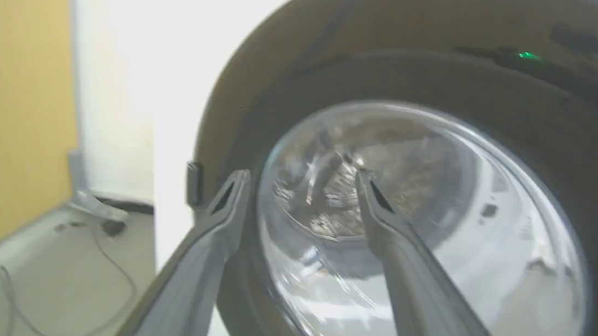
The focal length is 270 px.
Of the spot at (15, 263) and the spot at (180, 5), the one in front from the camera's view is the spot at (180, 5).
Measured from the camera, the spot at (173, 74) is 32.6 cm away.
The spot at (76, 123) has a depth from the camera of 87.4 cm.
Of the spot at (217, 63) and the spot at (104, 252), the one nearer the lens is the spot at (217, 63).
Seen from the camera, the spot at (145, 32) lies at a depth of 78.7 cm.
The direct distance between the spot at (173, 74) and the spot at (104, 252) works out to 80.4 cm.
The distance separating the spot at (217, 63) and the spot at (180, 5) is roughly 7.3 cm.
